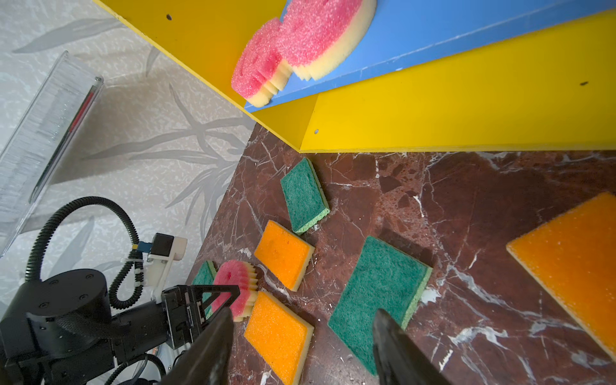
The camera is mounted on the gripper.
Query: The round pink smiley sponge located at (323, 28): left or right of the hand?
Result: Right.
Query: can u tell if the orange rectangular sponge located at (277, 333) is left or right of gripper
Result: Left.
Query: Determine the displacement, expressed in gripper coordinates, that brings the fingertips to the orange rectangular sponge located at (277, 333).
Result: 31 mm to the left; 222 mm down; 134 mm forward.
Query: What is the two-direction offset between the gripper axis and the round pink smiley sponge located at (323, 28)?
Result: 24 mm to the right; 123 mm up.
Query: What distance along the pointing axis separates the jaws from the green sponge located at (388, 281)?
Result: About 107 mm.
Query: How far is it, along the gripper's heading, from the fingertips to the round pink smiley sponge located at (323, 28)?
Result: About 166 mm.
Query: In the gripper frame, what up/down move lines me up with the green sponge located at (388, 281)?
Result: 98 mm down.
